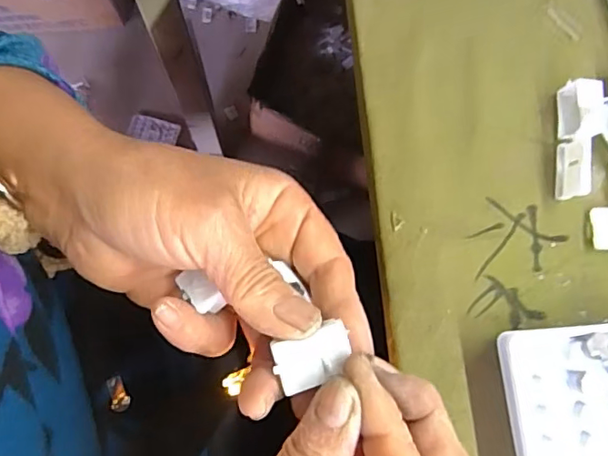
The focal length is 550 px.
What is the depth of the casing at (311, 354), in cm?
19.1
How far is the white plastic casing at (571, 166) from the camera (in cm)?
25.4
